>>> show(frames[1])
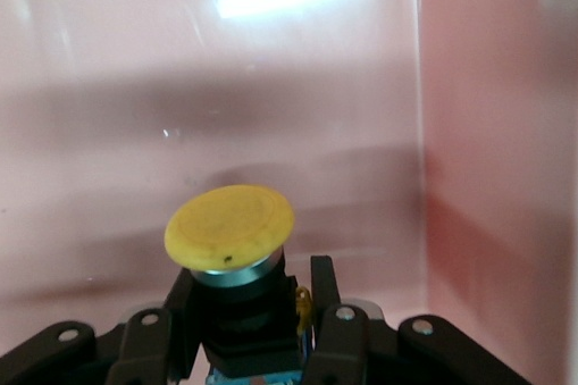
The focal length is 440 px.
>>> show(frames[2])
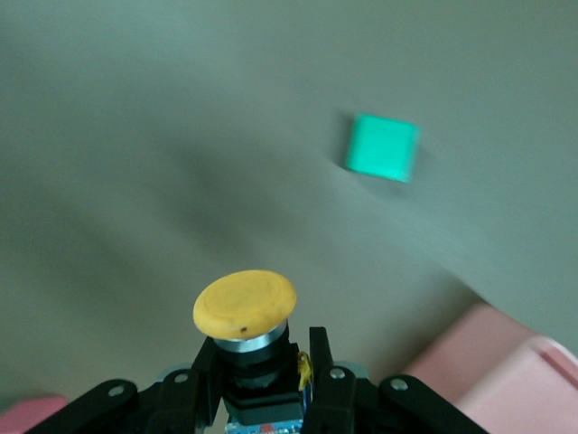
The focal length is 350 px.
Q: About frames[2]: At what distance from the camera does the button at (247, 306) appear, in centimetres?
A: 13.2
